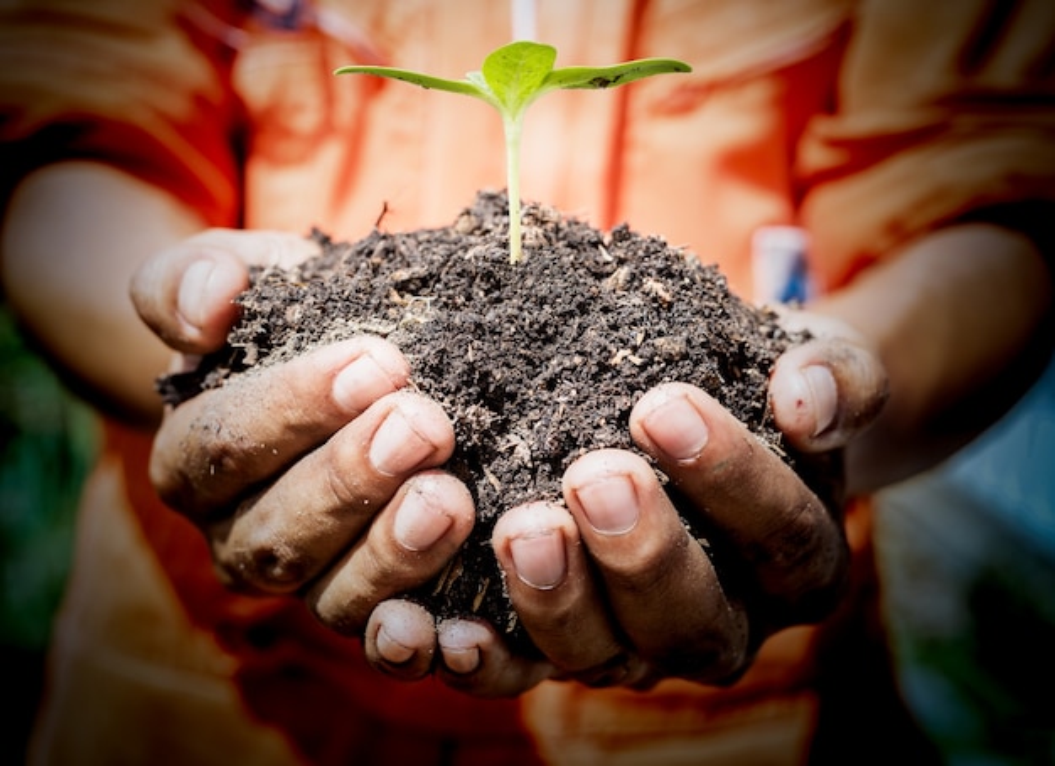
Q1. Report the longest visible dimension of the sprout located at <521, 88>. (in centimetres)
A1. Somewhere around 7.8 centimetres.

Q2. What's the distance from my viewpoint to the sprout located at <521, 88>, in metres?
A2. Close to 0.231 metres.

